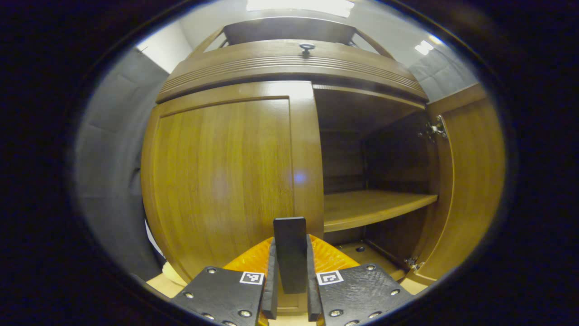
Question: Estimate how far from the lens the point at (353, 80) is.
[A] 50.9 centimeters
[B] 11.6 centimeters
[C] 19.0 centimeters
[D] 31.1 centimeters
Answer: C

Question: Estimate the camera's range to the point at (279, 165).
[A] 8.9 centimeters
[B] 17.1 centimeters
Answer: B

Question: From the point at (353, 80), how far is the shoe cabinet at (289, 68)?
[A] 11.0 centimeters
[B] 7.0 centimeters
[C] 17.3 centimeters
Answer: A

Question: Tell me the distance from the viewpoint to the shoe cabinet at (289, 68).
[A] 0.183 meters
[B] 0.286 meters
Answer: A

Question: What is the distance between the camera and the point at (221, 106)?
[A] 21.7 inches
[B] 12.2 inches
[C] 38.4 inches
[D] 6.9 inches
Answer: D

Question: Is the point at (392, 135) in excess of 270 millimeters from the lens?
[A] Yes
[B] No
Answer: A

